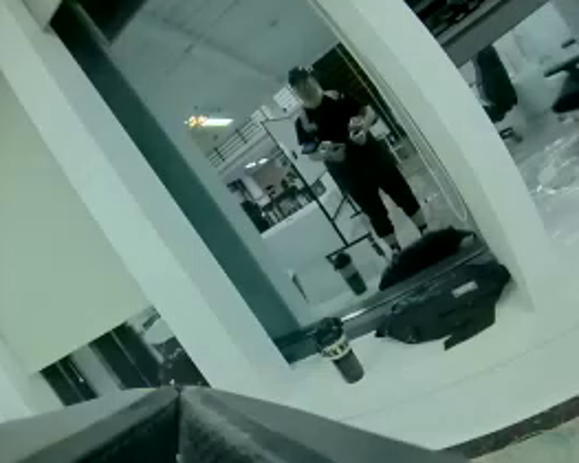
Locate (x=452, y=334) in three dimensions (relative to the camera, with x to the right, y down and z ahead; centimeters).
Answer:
(42.9, 25.8, 85.2)

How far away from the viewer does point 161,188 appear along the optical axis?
104.7 cm

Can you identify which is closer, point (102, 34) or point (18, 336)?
point (102, 34)

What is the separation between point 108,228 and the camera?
0.947m

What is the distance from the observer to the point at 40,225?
1.189 meters

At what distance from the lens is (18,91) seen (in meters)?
0.867

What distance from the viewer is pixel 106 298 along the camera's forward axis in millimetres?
1209

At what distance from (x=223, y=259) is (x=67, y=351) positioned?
982mm

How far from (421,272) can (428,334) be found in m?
0.358

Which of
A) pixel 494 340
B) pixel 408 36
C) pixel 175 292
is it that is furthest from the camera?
pixel 175 292

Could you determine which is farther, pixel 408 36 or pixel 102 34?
pixel 102 34

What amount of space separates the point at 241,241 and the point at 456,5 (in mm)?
1215

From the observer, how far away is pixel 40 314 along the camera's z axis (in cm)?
135.6

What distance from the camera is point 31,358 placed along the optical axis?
150.2cm

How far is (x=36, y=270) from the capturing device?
4.171ft

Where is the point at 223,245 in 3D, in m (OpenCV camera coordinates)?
(-0.268, 0.059, 1.348)

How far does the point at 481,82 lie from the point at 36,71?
3.883 meters

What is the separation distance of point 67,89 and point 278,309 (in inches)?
45.81

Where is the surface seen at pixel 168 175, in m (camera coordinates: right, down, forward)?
(-0.496, -0.239, 1.305)

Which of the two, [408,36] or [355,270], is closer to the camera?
[408,36]

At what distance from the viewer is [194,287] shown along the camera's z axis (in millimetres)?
943

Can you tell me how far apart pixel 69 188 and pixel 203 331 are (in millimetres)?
779

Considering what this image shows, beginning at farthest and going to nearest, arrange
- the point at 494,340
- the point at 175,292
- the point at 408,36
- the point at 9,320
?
the point at 9,320
the point at 175,292
the point at 494,340
the point at 408,36
